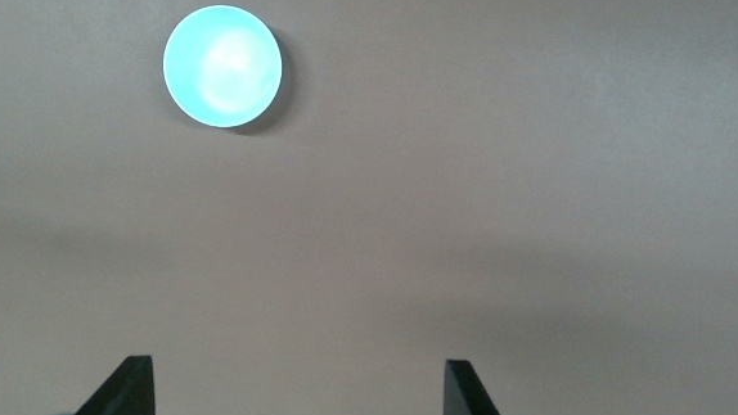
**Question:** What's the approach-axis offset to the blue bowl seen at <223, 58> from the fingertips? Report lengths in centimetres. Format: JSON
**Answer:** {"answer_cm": 39.1}

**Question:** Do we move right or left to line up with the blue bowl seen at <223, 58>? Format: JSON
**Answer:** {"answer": "left"}

